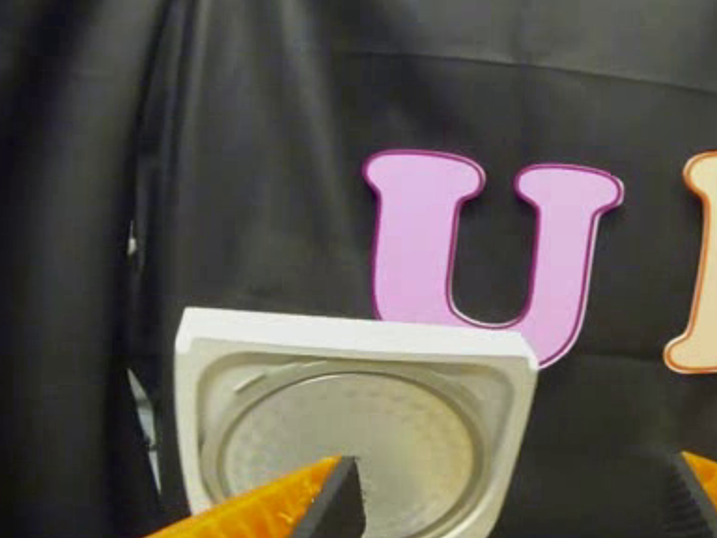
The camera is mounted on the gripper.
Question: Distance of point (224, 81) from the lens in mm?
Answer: approx. 718 mm

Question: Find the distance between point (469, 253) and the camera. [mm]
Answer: approx. 705 mm

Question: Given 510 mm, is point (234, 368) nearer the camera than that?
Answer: yes

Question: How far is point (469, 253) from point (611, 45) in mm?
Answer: approx. 345 mm

